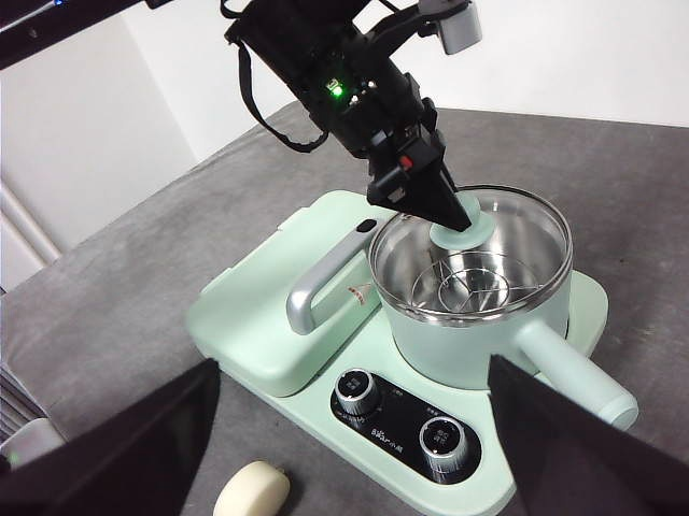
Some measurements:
### What's the camera's distance to the point at <431, 291> in cm?
41 cm.

### Which is closest to the camera between the point at <662, 63> and the point at <259, 172>?
The point at <662, 63>.

### How much distance separates the camera from the point at <310, 420> in cm?
40 cm.

### How far is the point at <334, 208> from the point at <259, 172> in cm?
37 cm.

### Estimate the distance from the camera to the point at <334, 208>. (Unit: cm)
57 cm.

### depth from camera for the point at <454, 415>
(Unit: cm)
37 cm.

